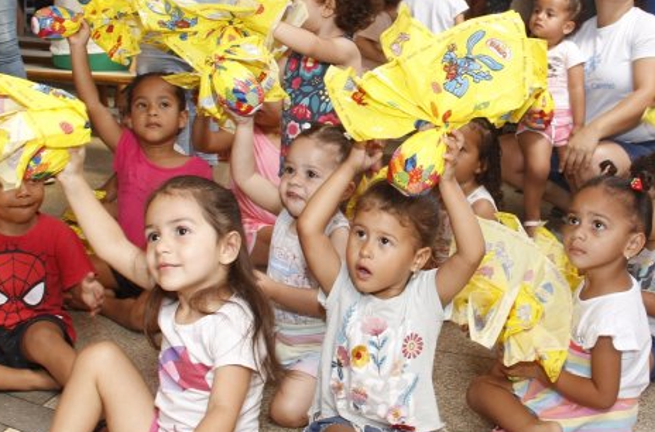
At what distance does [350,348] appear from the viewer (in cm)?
218

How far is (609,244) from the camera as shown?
2.39m

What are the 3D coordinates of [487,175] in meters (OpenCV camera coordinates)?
(0.53, -0.13, 3.29)

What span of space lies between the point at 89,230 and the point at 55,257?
1.83 feet

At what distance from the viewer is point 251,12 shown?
272 cm

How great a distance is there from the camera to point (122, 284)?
3.26m

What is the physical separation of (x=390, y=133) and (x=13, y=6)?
89.7 inches

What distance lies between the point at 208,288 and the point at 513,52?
820 millimetres

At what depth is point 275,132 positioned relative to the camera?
3.46m

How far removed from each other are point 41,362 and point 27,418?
168mm

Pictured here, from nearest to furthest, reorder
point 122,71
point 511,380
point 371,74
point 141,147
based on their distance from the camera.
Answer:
1. point 371,74
2. point 511,380
3. point 141,147
4. point 122,71

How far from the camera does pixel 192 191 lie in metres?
2.11

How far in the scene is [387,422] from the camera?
2148 millimetres

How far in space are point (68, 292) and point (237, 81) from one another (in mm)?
862

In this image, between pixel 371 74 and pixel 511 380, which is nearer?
pixel 371 74

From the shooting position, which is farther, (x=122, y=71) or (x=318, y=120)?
(x=122, y=71)

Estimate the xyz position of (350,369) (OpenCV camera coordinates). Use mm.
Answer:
(51, 333, 2169)

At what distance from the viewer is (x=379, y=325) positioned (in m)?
2.16

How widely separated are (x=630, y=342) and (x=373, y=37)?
14.4ft

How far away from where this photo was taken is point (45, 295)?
2703 millimetres

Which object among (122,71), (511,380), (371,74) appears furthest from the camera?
(122,71)

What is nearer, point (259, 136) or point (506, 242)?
point (506, 242)

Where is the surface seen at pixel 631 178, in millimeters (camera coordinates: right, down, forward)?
(789, -97, 2538)
